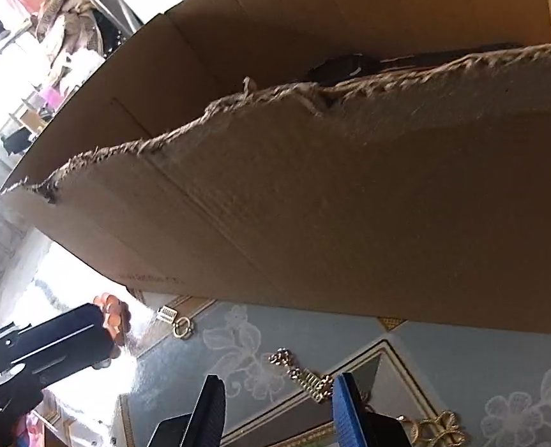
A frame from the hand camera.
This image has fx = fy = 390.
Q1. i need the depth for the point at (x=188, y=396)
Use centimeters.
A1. 16.0

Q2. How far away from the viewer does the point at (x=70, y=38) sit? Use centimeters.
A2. 174.1

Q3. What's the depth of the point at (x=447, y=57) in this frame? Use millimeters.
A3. 226

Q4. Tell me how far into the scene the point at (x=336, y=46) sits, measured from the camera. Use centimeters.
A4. 26.4

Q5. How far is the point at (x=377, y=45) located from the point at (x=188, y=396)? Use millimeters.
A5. 248

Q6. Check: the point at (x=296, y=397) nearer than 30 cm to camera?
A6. Yes

